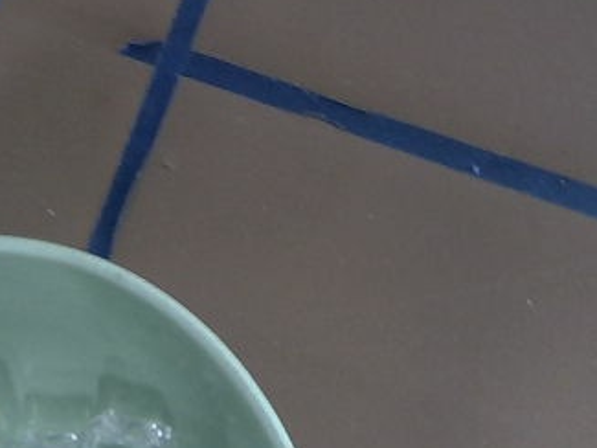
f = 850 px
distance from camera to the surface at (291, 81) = 296 millimeters.
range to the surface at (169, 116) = 301 millimeters.
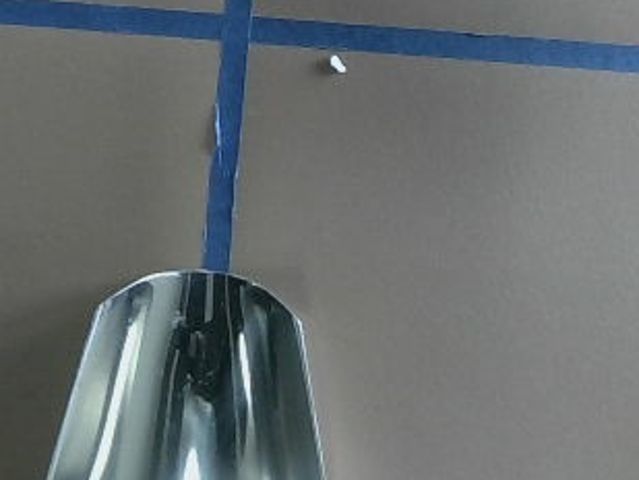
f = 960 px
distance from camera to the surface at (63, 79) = 343 millimeters.
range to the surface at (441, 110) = 349 millimeters.
